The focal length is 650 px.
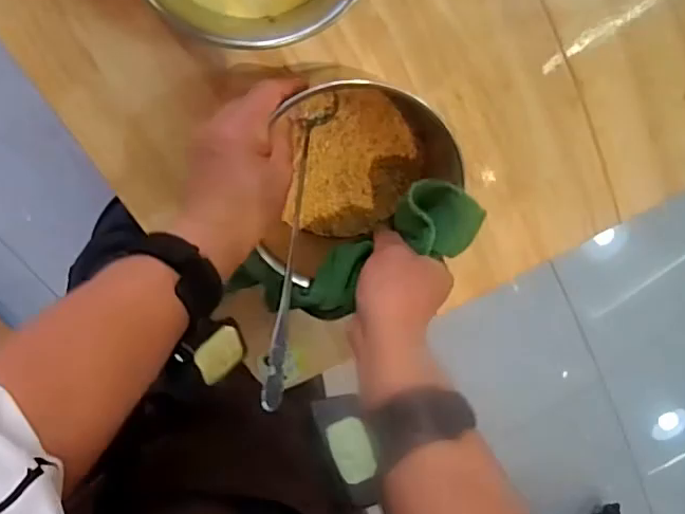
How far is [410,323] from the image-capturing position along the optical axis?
0.426 m

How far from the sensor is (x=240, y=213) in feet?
1.295

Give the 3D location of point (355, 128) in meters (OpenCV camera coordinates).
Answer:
(0.012, -0.105, 0.526)

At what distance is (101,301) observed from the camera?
312mm

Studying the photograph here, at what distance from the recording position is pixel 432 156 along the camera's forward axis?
0.521m

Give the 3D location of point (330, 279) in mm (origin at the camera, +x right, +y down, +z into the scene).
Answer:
(-8, 16, 464)

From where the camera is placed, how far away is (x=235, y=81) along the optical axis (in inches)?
19.60

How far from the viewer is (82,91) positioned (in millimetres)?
479

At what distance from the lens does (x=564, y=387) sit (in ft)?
4.804

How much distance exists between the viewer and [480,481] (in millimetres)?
347

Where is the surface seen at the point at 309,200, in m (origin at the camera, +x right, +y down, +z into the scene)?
(-0.026, -0.046, 0.534)

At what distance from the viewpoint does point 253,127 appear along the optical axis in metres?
0.398
